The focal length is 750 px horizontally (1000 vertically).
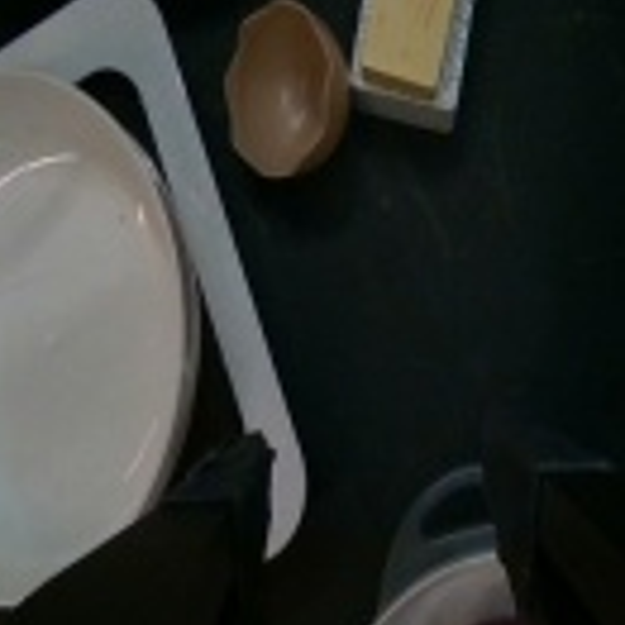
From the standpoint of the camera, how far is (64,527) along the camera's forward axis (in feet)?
0.76

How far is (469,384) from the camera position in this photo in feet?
0.85

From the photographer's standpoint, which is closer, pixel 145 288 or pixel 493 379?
pixel 145 288

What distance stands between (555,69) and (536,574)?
176mm

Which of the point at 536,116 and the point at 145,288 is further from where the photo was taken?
the point at 536,116

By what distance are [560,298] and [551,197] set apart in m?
0.03

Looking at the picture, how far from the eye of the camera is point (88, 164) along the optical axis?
23.3cm

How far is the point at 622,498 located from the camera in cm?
10.7

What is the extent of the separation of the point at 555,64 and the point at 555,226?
44 mm

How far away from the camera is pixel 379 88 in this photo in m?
0.25

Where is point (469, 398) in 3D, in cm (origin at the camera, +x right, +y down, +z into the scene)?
(5.5, 2.3, 26.0)

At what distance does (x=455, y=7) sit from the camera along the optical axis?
0.25 m

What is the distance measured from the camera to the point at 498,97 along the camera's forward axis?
0.881ft

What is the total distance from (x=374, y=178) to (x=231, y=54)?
0.212ft

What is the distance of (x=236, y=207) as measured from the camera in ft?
0.92

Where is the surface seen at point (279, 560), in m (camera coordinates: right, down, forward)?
(-0.012, 0.066, 0.265)

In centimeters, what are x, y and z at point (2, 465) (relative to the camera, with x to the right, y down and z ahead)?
(-9.8, 3.6, 23.9)

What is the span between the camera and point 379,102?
0.856ft

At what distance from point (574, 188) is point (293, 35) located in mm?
105

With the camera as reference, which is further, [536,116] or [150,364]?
[536,116]

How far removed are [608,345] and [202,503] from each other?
185 millimetres
